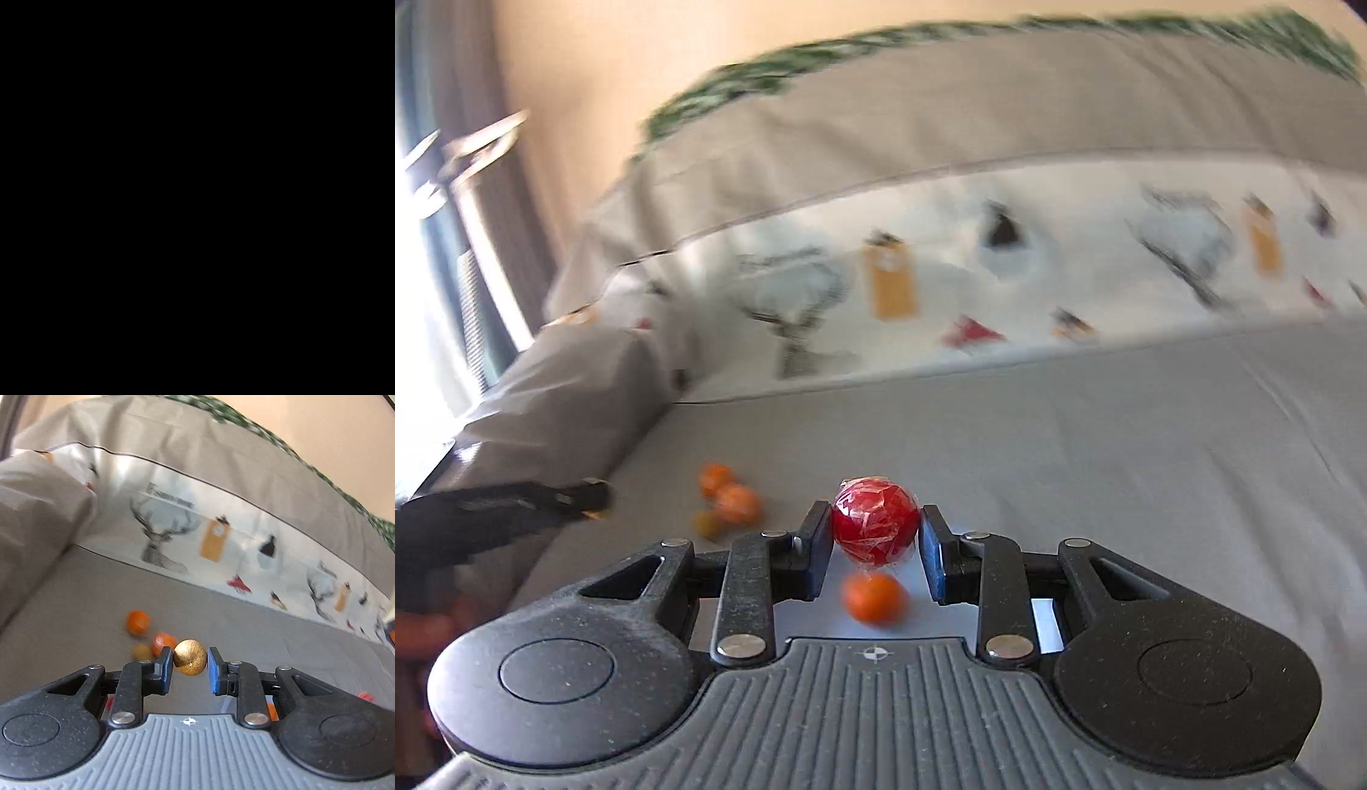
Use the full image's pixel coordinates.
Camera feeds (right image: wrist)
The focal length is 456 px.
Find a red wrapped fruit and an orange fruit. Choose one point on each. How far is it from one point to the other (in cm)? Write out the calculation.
Red wrapped fruit: pixel (875, 525), depth ≈ 13.5 cm
Orange fruit: pixel (874, 599), depth ≈ 26.7 cm
Difference across the image ≈ 8.3 cm
Depth difference = 26.7 - 13.5 = 13.2 cm
Distance = sqrt(difference across the image^2 + depth difference^2) = sqrt(8.3^2 + 13.2^2) = 15.6 cm
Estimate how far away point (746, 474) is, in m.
0.462
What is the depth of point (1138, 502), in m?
0.303
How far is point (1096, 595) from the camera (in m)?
0.066
